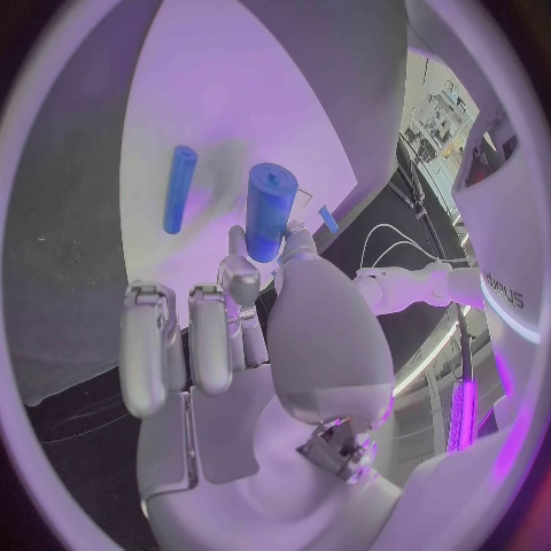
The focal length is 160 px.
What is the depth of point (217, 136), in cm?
8.3
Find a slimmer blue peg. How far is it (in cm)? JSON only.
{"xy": [177, 187], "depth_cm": 7.6}
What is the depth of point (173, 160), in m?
0.069
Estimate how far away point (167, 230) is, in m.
0.095
